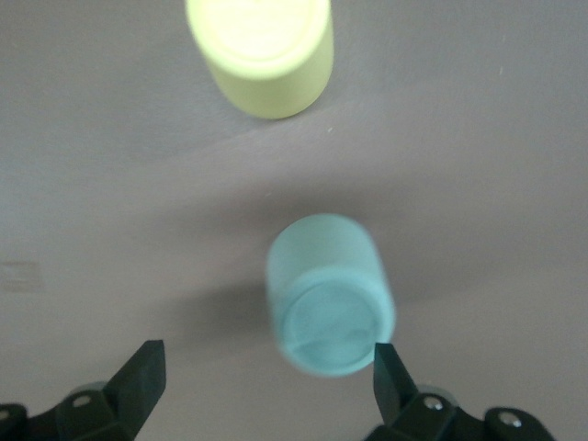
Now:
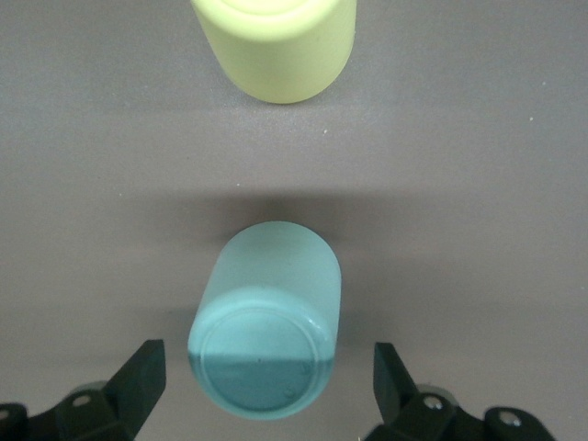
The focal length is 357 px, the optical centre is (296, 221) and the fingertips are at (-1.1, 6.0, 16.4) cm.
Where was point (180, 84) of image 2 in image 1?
[199, 124]
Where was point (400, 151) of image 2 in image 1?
[396, 128]
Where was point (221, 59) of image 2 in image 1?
[233, 96]
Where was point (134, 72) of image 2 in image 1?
[159, 124]
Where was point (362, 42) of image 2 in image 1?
[341, 46]
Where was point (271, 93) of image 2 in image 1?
[277, 112]
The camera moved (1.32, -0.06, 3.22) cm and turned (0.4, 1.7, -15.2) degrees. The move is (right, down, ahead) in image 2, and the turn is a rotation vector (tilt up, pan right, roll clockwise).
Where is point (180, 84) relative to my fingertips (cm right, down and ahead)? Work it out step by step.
Same point in image 1: (199, 124)
Lens distortion: small
With the camera's turn undone = (199, 124) rotated by (-0.4, -1.7, 15.2) degrees = (217, 102)
Shift in x = 217 − 180 = 37 px
Pixels from centre = 217 − 296 = -79 px
Depth = (focal length × move right − pixels from centre × move ahead) / shift = (357 × 1.32 − (-79) × 3.22) / 37 = (471.24 − (-254.38)) / 37 = 725.62 / 37 = 19.6 cm
Right of the camera = (x − centre x) × depth / focal length = (180 − 296) × 19.6 / 357 = -6.4 cm
Down from the camera = (y − centre y) × depth / focal length = (84 − 221) × 19.6 / 357 = -7.5 cm
From the fingertips = (right, down, depth) − fingertips = (-6.4, -7.5, 19.6) − (-1.1, 6.0, 16.4) = (-5.3, -13.5, 3.2) cm
Between the fingers? no
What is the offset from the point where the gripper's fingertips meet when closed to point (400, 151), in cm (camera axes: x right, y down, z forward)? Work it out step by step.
Same point in image 1: (396, 128)
Lens distortion: small
With the camera's turn undone = (396, 128) rotated by (-0.4, -1.7, 15.2) degrees = (405, 159)
Shift in y = 159 − 151 = 8 px, too small to triangulate
Estimated depth ≈ 19.8 cm
Right of the camera = (x − centre x) × depth / focal length = (400 − 296) × 19.8 / 357 = 5.8 cm
Down from the camera = (y − centre y) × depth / focal length = (151 − 221) × 19.8 / 357 = -3.9 cm
From the fingertips = (right, down, depth) − fingertips = (5.8, -3.9, 19.8) − (-1.1, 6.0, 16.4) = (6.9, -9.9, 3.4) cm
Between the fingers? no
